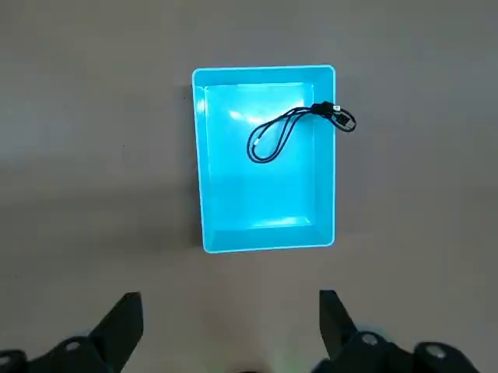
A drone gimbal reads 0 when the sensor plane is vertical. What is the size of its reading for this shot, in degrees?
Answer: approximately 80°
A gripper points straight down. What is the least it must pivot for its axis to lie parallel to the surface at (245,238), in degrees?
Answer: approximately 5°
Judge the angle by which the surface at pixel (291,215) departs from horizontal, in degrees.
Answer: approximately 1°
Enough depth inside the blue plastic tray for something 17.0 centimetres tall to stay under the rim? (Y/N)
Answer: N
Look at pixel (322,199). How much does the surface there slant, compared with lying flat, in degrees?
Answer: approximately 85°
